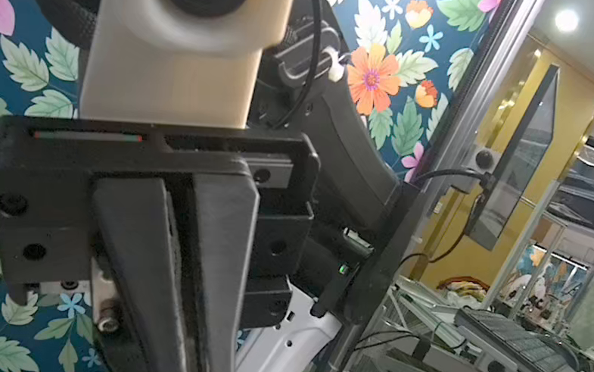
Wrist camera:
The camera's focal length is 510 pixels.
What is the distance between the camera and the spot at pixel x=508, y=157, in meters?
About 0.634 meters from the camera.
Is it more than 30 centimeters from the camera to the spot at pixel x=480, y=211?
Yes
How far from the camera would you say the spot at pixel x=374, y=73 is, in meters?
I'd say 0.753 meters.
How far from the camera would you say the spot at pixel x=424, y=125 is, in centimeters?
78.7 centimeters or so.
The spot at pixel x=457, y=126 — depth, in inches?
Around 30.4 inches.
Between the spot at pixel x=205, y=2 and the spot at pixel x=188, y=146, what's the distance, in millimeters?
Approximately 60 millimeters.
